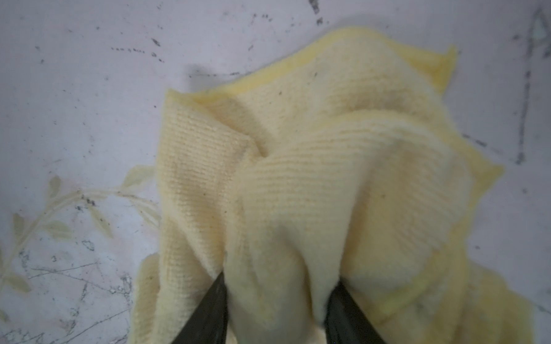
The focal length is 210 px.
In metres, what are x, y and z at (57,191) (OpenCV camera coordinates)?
(-0.150, 0.012, 0.141)

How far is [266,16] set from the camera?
0.301 ft

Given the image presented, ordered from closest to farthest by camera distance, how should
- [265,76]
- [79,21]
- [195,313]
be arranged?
[195,313]
[265,76]
[79,21]

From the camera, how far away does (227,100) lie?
0.316ft

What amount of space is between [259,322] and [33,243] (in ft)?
0.631

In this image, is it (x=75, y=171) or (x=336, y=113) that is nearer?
(x=336, y=113)

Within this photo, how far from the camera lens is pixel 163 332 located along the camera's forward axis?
87mm

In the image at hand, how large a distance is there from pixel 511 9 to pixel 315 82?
2.88 inches

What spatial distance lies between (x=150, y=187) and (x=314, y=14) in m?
0.121

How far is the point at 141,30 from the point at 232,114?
68mm

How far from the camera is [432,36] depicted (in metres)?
0.081

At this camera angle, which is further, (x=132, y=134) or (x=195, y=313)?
(x=132, y=134)

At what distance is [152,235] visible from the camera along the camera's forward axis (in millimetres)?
129

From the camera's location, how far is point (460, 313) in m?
0.089

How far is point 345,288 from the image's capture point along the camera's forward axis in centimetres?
8.1

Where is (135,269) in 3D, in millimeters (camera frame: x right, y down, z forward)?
(-92, 60, 137)

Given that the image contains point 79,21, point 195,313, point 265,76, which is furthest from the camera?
point 79,21

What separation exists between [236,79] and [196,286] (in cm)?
8.9

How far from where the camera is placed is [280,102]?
9.1cm

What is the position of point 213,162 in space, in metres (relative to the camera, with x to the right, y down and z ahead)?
(-0.027, -0.004, 0.089)

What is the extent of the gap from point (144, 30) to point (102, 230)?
12.0cm

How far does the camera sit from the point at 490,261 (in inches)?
3.57

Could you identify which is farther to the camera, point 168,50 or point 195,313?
point 168,50
